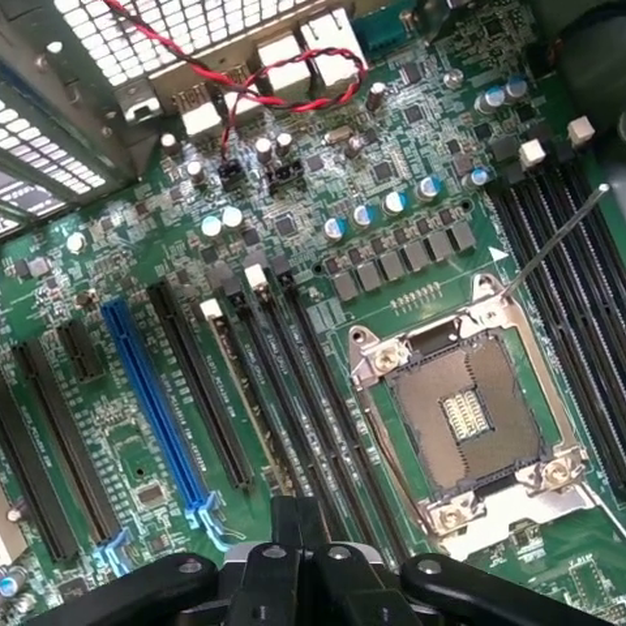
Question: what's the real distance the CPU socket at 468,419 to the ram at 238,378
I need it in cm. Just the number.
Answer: 9.8

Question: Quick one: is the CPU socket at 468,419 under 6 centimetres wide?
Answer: no

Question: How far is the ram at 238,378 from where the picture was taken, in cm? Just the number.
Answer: 21.5

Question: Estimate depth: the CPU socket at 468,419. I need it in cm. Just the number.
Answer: 21.4

